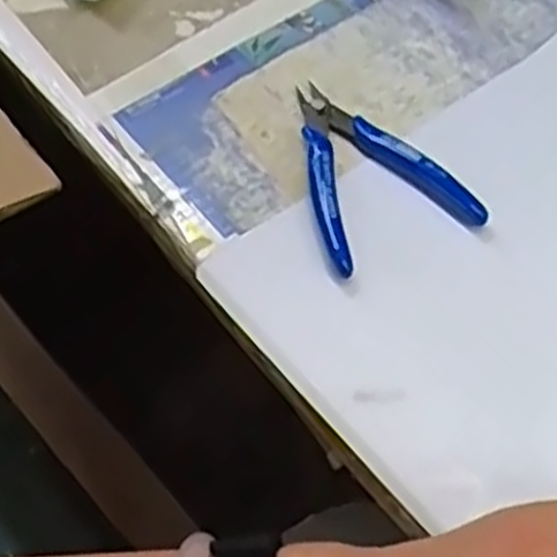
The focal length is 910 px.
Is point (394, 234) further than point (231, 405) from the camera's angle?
No

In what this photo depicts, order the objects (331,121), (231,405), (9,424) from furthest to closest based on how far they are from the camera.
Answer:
1. (9,424)
2. (231,405)
3. (331,121)

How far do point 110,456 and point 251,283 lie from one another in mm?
753

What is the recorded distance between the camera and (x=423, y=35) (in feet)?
1.704

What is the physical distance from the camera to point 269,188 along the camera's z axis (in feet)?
1.501

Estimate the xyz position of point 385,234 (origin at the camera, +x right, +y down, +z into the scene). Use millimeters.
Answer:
(51, -21, 432)

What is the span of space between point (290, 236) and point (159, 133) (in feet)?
0.330

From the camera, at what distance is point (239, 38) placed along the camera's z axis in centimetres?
52.0

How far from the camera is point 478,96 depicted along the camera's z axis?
49.2cm

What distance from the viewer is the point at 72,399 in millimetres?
1080

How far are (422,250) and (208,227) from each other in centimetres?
10.4

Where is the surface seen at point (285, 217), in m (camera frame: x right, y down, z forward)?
(0.003, -0.030, 0.443)

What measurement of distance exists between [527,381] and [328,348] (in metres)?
0.088

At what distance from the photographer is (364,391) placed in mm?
393

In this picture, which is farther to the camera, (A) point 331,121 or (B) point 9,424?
(B) point 9,424

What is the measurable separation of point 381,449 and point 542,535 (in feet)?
0.332

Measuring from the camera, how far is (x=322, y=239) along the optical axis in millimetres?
429

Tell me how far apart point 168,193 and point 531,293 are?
0.183 m

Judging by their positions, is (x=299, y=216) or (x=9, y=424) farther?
(x=9, y=424)

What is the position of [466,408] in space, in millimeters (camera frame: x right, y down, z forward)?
(81, 56, 389)

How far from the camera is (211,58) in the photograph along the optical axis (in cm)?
50.9

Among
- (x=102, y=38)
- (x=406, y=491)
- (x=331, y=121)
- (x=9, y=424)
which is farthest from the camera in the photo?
(x=9, y=424)

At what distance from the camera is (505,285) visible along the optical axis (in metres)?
0.416
